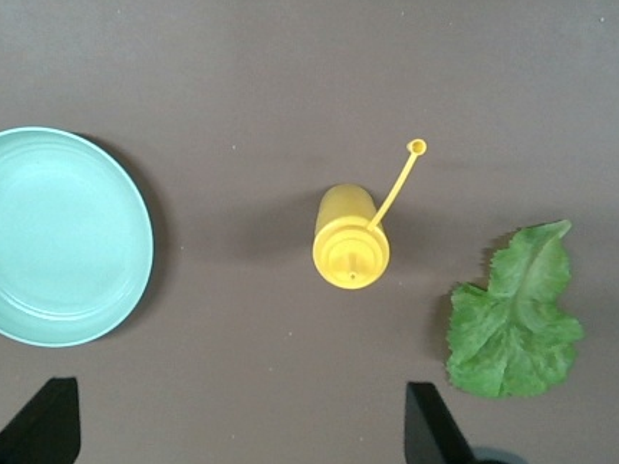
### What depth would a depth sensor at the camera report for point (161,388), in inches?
21.0 in

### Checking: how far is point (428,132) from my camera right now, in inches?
18.4 in

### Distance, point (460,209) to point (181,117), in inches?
9.9 in

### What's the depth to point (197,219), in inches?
19.4 in

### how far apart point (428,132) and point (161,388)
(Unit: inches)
13.4 in

